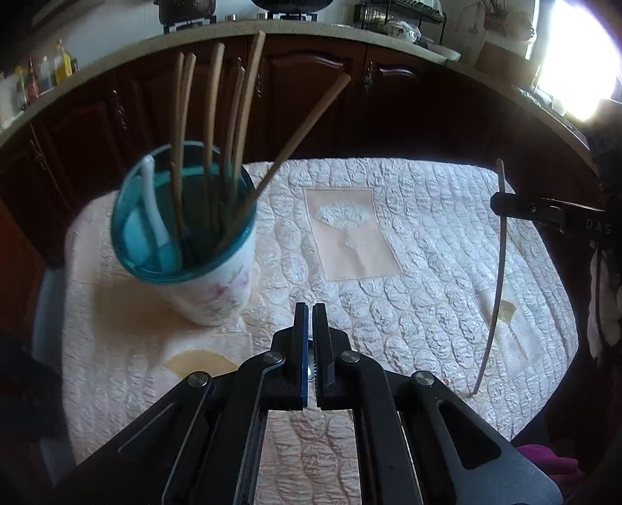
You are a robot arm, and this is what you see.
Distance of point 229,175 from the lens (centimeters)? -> 18
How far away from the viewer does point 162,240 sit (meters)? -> 0.19
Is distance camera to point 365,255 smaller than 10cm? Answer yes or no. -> No.
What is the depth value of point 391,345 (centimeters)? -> 23
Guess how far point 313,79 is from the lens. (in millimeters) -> 639
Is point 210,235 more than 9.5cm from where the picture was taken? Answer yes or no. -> Yes.
